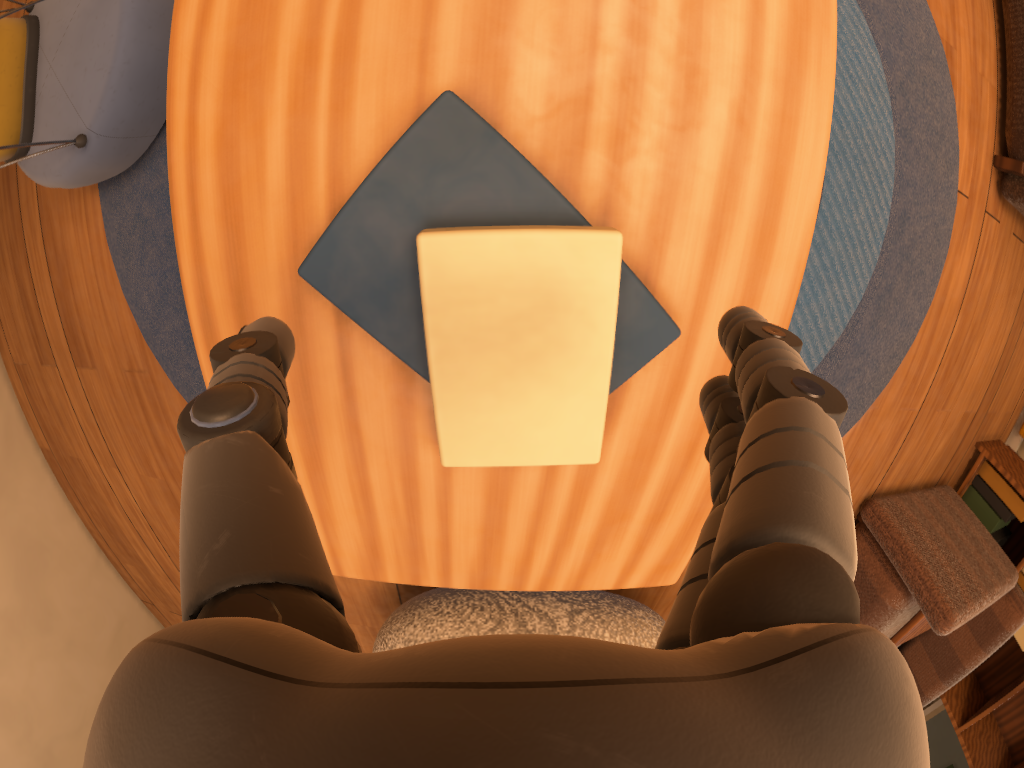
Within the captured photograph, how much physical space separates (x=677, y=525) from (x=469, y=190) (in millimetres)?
436

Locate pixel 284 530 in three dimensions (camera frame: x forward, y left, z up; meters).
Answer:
(0.062, 0.038, -0.024)

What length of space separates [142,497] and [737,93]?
6.069 ft

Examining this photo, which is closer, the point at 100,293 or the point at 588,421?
the point at 588,421

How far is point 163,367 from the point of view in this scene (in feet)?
2.79

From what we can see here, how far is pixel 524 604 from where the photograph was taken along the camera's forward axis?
0.94 meters

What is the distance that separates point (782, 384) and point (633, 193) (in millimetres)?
257

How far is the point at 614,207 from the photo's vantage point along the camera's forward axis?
0.989 ft

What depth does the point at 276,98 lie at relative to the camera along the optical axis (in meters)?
0.25

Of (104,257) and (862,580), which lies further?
(862,580)

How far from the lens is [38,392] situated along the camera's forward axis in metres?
0.88

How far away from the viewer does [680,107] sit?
0.26 m

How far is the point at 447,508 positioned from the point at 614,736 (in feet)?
1.49

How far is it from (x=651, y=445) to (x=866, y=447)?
3.856ft

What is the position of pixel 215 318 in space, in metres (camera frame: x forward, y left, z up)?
(0.336, 0.281, 0.062)

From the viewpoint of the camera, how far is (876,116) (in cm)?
56.4

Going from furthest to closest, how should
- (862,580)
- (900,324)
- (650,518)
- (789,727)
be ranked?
(862,580), (900,324), (650,518), (789,727)

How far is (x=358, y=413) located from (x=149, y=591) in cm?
230.7

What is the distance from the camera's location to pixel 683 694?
0.088 feet

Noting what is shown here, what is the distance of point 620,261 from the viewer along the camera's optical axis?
27.9cm

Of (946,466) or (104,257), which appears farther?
(946,466)

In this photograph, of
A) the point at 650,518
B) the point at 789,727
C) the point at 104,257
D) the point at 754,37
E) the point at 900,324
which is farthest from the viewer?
the point at 900,324

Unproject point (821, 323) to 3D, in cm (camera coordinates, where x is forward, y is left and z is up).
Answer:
(81.7, -72.5, 14.2)
